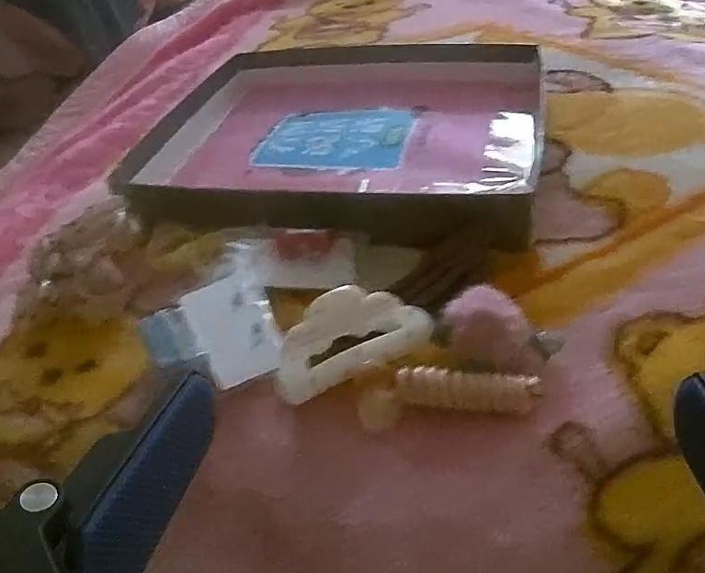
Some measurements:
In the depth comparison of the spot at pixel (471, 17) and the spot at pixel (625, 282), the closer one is the spot at pixel (625, 282).
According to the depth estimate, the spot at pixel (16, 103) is 65.7 centimeters from the camera.
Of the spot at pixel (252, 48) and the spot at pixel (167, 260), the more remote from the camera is the spot at pixel (252, 48).
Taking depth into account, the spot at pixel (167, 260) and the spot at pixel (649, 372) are 28.7 centimeters apart.
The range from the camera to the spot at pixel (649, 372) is 23.5 centimeters.
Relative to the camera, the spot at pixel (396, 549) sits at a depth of 21.1 centimeters.
